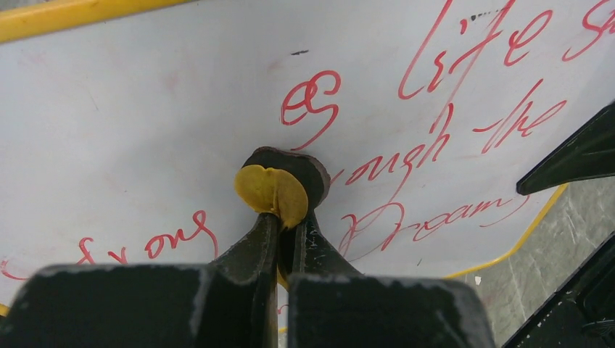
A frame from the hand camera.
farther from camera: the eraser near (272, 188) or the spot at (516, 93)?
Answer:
spot at (516, 93)
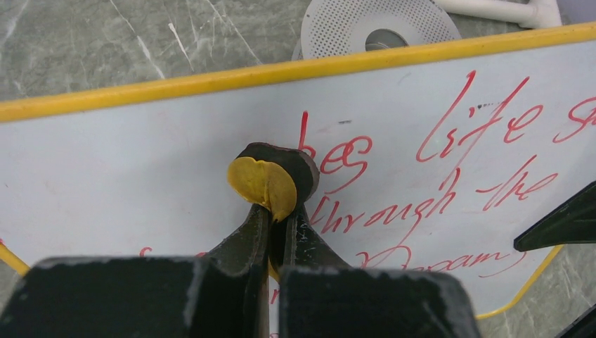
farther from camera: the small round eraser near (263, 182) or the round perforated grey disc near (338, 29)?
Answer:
round perforated grey disc
